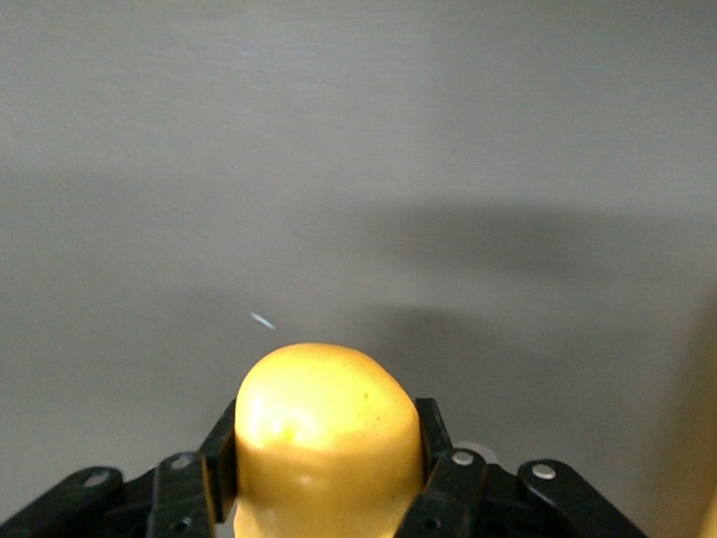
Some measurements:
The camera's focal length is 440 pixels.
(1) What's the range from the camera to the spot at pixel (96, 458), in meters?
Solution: Approximately 0.285 meters.
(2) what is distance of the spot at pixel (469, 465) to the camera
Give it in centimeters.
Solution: Approximately 11.1 centimeters.
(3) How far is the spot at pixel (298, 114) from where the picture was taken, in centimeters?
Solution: Approximately 21.1 centimeters.
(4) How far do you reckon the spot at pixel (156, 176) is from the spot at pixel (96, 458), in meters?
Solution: Approximately 0.195 meters.
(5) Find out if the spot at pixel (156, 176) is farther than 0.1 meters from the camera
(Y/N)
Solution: Y.
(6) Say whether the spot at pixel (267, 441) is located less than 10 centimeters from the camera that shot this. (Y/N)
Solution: N.
